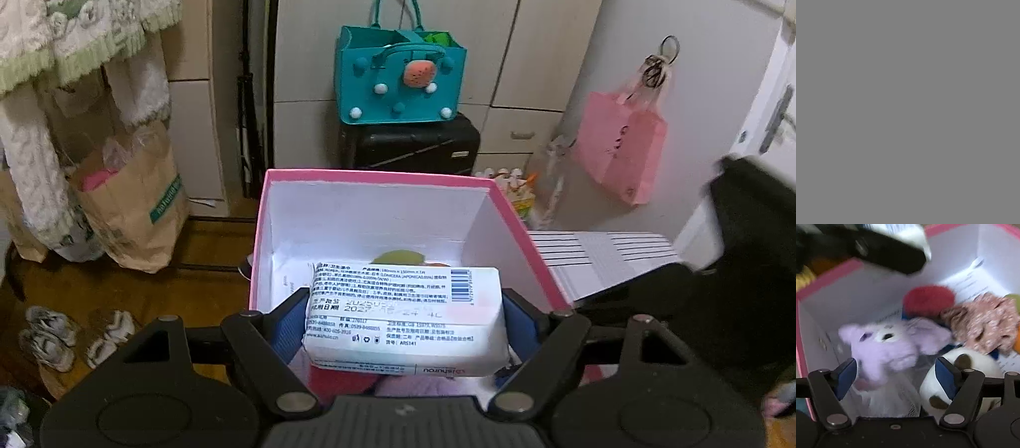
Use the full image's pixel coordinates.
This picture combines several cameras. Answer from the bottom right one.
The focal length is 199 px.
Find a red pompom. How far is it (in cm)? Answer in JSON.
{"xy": [928, 301], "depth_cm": 23.1}
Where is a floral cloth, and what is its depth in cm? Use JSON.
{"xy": [983, 324], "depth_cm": 17.7}
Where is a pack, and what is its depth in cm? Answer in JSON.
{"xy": [898, 226], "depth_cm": 12.8}
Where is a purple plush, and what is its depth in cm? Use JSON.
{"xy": [882, 345], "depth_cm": 14.4}
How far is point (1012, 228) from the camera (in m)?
0.207
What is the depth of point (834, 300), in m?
0.243
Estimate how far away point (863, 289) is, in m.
0.254
